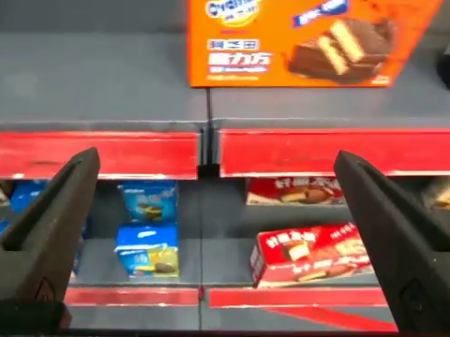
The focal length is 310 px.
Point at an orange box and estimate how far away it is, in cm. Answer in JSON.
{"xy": [310, 42], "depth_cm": 24.0}
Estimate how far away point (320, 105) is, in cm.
25.8
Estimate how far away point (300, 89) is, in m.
0.271
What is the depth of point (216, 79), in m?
0.264
